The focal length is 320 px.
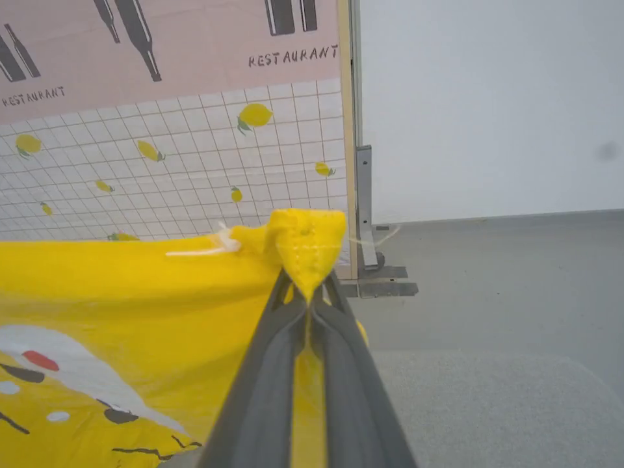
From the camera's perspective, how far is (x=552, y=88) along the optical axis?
0.81 meters

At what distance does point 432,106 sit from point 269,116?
444mm

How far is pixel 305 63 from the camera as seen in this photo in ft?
2.05

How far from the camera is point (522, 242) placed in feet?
3.53

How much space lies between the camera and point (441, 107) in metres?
0.85

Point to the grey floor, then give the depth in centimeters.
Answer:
(530, 286), 94.7 centimeters

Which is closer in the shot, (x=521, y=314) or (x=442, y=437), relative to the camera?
(x=442, y=437)

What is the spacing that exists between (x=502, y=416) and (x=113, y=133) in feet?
2.98

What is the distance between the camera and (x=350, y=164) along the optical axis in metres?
0.76

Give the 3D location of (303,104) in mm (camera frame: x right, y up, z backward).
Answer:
(-17, 276, -678)

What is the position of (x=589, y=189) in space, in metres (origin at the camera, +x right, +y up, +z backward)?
(0.851, 0.137, -0.997)

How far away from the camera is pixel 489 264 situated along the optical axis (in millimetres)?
1025

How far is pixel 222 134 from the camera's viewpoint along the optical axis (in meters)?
0.73

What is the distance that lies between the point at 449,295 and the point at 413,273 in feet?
0.41

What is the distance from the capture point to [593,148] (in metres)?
0.91

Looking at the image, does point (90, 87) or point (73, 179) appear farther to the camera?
point (73, 179)

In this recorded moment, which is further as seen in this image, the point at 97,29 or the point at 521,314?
the point at 521,314

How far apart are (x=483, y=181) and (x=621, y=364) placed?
1.842ft
